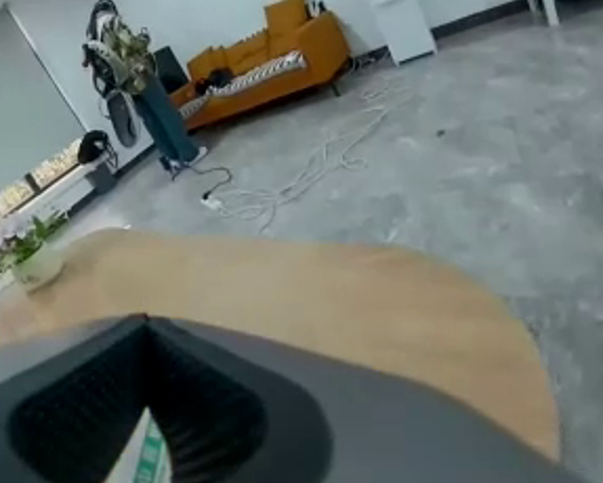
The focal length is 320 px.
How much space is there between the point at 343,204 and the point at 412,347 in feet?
3.44

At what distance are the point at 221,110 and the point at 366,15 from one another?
4.847 ft

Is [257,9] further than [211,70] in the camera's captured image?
No

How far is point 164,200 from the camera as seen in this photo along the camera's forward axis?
2105 mm

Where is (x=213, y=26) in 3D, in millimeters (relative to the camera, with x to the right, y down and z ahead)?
(-719, -2156, 2666)

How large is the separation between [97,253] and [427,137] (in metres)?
1.35

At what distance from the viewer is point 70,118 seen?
9.188 ft

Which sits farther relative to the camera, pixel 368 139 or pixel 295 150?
pixel 295 150

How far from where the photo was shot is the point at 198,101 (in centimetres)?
273.7

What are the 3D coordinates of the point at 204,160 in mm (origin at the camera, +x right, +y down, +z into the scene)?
(-745, -642, 2430)

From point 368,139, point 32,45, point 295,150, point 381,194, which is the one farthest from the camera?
point 32,45

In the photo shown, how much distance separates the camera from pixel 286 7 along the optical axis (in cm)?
230.2

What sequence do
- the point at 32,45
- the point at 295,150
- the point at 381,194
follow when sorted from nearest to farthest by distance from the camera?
the point at 381,194 → the point at 295,150 → the point at 32,45

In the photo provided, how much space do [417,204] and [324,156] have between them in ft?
2.17

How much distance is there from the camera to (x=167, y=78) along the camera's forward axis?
3.03 metres

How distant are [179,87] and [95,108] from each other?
112.0 cm

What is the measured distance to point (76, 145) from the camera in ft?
9.59

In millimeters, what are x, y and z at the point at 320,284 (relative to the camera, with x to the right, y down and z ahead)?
(21, 45, 362)

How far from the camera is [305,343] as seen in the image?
1.026ft

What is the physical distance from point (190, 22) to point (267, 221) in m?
2.67

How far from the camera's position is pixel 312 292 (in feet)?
1.17

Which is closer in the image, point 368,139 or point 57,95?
point 368,139

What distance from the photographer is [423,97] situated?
1688 millimetres
